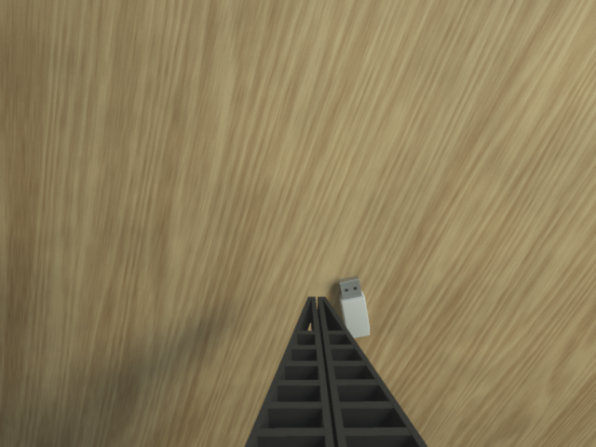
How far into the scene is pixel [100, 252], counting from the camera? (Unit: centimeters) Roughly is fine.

17 centimeters

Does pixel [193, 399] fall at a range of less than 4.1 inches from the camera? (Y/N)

N

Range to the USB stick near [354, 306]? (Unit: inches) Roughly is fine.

7 inches

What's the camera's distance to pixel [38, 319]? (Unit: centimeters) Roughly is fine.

18 centimeters

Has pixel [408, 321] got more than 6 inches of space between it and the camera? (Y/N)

Y

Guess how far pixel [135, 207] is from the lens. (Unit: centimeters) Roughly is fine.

16 centimeters

